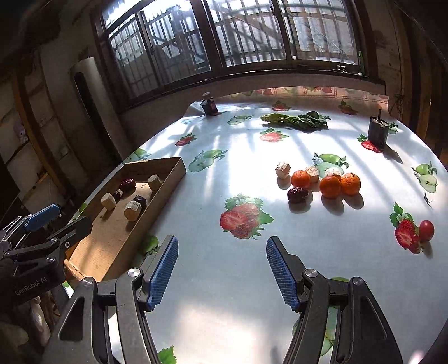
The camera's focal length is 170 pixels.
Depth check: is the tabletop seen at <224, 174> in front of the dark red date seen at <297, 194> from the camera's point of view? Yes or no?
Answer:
No.
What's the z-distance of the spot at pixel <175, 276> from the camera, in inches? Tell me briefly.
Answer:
The camera is separated from the spot at pixel <175, 276> by 7.6 inches.
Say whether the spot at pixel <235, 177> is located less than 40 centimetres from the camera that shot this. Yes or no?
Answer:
Yes.
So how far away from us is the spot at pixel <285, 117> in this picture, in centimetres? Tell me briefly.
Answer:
The spot at pixel <285, 117> sits 42.9 centimetres from the camera.
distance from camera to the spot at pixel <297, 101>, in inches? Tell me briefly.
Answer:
The distance from the camera to the spot at pixel <297, 101> is 21.3 inches.
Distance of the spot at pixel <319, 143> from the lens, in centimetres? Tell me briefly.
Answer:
In this image, the depth of the spot at pixel <319, 143> is roughly 33.1 centimetres.
